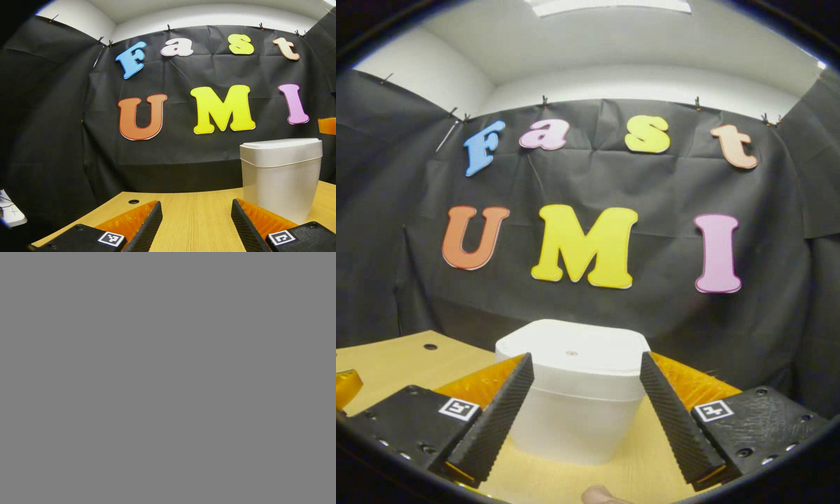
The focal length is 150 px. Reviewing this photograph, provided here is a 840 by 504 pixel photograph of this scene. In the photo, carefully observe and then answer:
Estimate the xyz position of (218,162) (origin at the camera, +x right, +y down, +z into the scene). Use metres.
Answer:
(0.235, 0.198, 0.653)

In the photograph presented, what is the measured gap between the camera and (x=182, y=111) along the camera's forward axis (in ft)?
2.521

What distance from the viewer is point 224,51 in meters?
0.815

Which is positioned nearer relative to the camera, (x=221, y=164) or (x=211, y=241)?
(x=211, y=241)

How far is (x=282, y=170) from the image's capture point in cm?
20.7

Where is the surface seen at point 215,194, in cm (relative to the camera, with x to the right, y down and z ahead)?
(20.2, 34.3, 56.9)

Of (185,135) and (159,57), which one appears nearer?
(185,135)

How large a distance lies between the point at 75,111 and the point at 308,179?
41.89 inches

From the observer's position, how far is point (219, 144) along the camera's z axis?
2.257ft

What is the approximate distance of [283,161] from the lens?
0.679 ft

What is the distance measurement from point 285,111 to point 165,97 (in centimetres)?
70.6

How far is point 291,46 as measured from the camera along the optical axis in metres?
0.680

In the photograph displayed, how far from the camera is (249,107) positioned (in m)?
0.716

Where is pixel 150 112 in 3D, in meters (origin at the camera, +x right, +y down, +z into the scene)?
(-0.094, -0.084, 0.794)

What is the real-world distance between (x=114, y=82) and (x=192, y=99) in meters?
0.514

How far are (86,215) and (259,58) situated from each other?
4.340 feet

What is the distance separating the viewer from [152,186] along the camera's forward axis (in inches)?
26.92

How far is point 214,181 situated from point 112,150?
56.2 centimetres

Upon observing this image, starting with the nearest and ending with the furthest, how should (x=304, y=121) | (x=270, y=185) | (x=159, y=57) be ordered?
1. (x=270, y=185)
2. (x=304, y=121)
3. (x=159, y=57)

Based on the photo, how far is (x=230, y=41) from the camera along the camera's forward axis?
82.0cm

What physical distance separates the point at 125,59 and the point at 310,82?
1.256 metres

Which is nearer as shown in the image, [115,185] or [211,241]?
[211,241]

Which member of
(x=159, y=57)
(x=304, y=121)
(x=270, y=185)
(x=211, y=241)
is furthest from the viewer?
(x=159, y=57)
